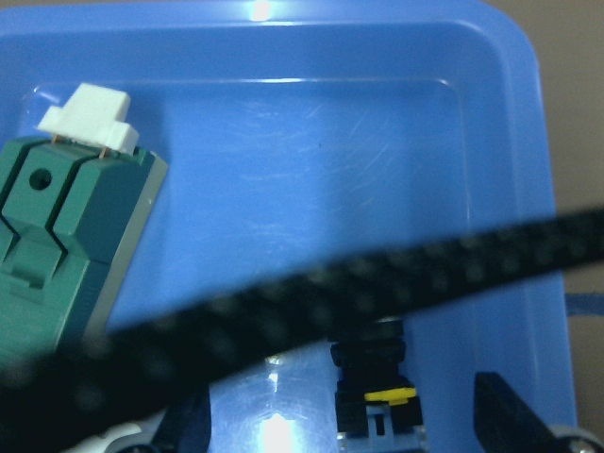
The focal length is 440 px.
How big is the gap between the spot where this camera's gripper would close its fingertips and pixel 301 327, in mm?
34

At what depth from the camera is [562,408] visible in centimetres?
15.4

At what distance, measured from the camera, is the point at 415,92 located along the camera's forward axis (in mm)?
208

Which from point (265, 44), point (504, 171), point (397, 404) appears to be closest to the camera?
point (397, 404)

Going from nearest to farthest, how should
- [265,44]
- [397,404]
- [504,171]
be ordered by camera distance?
[397,404] < [504,171] < [265,44]

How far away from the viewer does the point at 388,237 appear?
0.639 ft

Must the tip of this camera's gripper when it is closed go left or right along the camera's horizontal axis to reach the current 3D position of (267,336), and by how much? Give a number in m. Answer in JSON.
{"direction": "left", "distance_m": 0.028}

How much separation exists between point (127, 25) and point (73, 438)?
0.167 m

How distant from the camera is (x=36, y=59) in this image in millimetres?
206

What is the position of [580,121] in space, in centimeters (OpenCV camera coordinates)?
(12.9, -5.0, 20.4)

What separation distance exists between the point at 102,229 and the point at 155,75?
86 millimetres

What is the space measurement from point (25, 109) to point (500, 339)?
24.4 cm

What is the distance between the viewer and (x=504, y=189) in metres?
0.177

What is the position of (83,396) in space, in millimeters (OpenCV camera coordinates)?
(-74, 57, 147)

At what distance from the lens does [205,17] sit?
194mm

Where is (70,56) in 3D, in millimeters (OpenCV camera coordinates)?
(-110, -81, 205)

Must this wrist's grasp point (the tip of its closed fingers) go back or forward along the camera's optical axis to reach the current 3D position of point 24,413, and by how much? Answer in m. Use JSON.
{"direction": "back", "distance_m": 0.019}

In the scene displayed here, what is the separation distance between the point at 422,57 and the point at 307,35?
53mm

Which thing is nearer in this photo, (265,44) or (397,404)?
(397,404)

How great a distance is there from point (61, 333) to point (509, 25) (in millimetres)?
218

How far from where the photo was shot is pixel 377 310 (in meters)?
0.187

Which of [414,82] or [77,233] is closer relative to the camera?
[77,233]

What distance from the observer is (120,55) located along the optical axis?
205mm

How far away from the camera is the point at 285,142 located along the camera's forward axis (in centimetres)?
20.7

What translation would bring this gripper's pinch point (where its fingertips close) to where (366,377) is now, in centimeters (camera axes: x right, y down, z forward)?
(1.0, -0.3, 0.0)

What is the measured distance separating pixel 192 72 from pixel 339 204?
0.315 feet
